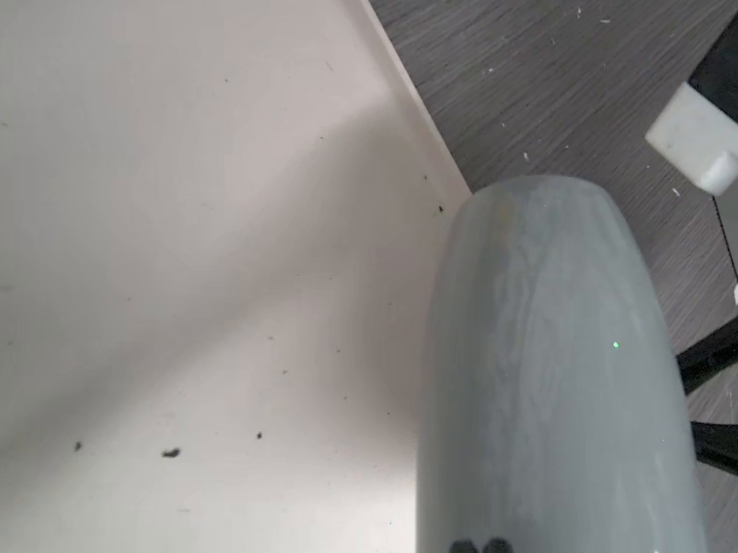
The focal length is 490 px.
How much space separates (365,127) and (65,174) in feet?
0.33

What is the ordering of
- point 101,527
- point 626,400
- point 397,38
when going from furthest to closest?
point 397,38 > point 101,527 > point 626,400

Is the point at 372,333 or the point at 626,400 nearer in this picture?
the point at 626,400

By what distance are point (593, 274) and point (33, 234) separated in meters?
0.17

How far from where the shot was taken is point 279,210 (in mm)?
198

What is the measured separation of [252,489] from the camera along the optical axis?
0.19 meters

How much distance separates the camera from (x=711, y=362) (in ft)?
0.48

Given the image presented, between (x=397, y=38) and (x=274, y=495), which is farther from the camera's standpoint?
(x=397, y=38)

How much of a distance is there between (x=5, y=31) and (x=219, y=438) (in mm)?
138

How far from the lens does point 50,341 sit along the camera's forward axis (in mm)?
178

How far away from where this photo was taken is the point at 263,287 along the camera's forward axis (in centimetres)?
19.4

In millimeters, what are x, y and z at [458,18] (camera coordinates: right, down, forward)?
(44, -113, 230)

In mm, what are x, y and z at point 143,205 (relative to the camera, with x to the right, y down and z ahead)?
(-73, -22, 188)

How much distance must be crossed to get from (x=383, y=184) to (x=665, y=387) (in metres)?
0.13

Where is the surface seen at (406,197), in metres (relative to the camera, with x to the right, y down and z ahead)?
(0.018, -0.032, 0.211)

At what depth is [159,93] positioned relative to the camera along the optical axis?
19.2 cm

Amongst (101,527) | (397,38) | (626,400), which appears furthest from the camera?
(397,38)

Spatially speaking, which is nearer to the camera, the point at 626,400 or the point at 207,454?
the point at 626,400

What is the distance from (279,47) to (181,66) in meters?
0.04

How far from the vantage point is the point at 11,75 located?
7.21 inches

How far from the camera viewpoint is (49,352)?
0.18 m

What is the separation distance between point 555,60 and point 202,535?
0.815 ft

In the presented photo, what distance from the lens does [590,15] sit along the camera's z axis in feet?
0.82
